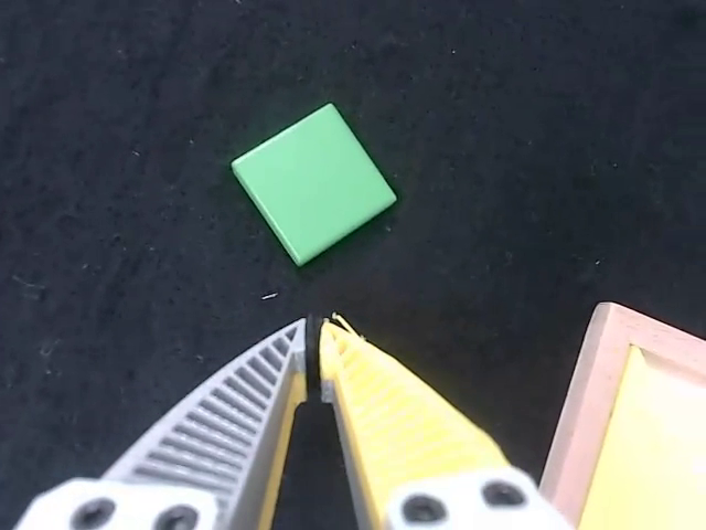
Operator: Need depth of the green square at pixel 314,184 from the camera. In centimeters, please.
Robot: 14.4 cm
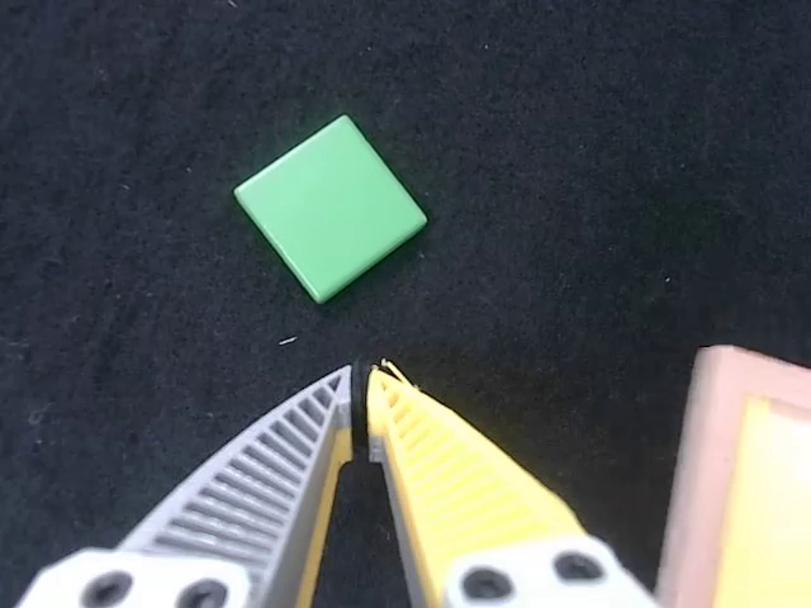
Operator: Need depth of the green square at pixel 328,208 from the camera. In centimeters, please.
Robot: 14.4 cm
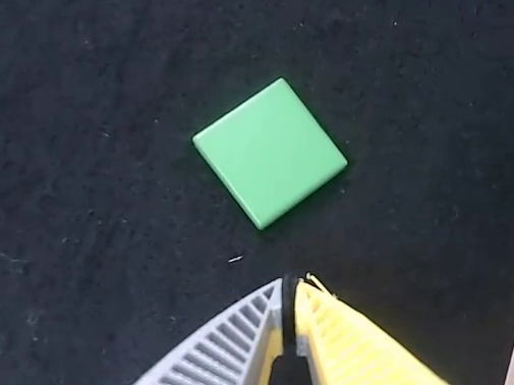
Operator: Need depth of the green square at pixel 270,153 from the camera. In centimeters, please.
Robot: 14.4 cm
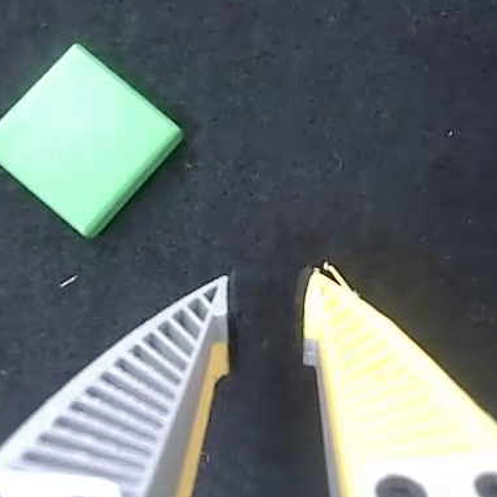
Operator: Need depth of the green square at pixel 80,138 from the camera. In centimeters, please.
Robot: 14.0 cm
